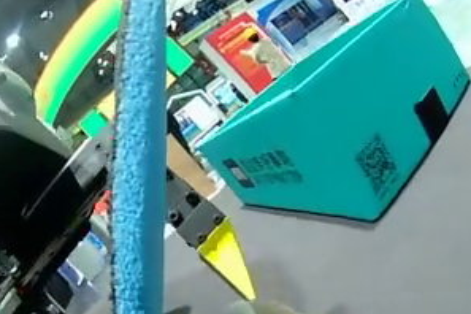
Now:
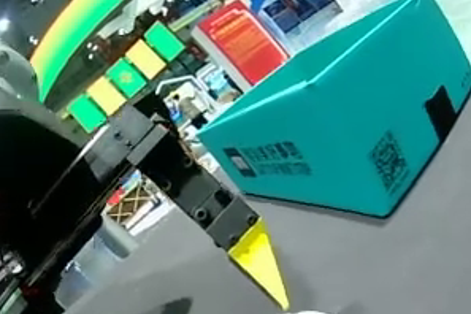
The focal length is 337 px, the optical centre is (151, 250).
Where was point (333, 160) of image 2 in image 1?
[322, 166]
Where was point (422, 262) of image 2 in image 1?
[409, 262]
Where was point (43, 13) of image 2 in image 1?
[53, 29]
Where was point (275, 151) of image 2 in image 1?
[268, 160]
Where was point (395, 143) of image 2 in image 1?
[383, 146]
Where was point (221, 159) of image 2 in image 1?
[222, 171]
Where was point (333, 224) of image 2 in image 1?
[326, 230]
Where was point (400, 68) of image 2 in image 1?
[387, 72]
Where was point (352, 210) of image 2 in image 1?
[345, 215]
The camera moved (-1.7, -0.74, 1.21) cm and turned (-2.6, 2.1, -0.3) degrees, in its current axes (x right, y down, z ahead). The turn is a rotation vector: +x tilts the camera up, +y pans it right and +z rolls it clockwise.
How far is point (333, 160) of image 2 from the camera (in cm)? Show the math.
Match in image 1: (322, 166)
Lens distortion: too large to triangulate
Depth ≈ 26.6 cm
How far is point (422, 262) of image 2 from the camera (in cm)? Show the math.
Match in image 1: (409, 262)
Lens distortion: too large to triangulate
Depth ≈ 18.5 cm
